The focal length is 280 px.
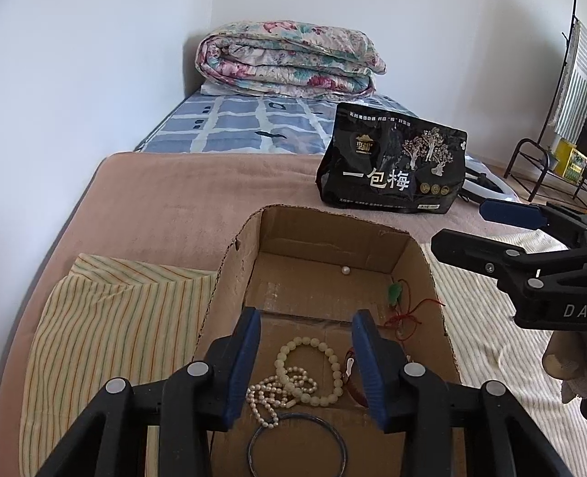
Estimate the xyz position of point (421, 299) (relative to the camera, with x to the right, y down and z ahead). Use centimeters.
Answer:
(11.6, 5.5, 23.3)

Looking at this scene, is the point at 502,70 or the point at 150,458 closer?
the point at 150,458

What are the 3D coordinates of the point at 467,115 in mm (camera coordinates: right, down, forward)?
(1218, -881, 1569)

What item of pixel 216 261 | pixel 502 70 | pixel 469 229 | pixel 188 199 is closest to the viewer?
pixel 216 261

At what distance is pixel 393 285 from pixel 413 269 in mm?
33

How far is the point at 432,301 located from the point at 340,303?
3.52 inches

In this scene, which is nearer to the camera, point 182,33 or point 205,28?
point 182,33

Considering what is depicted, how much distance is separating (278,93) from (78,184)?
33.31 inches

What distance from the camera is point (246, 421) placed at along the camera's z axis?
17.2 centimetres

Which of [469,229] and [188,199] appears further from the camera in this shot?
[469,229]

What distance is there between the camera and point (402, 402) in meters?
0.065

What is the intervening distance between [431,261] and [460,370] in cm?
15.5

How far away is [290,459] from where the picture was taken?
0.153m

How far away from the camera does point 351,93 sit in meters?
1.032

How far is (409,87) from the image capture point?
144.7 centimetres

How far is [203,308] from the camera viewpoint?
246 millimetres

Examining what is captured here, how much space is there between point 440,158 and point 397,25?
54.44 inches

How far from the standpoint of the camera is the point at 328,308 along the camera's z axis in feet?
0.855

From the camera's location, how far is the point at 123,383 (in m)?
0.065

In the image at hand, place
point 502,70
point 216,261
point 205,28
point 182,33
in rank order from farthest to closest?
point 502,70 → point 205,28 → point 182,33 → point 216,261

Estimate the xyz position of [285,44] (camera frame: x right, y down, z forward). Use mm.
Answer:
(-37, -713, 855)

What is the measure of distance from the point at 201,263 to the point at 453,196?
0.402m

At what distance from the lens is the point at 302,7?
1102 mm
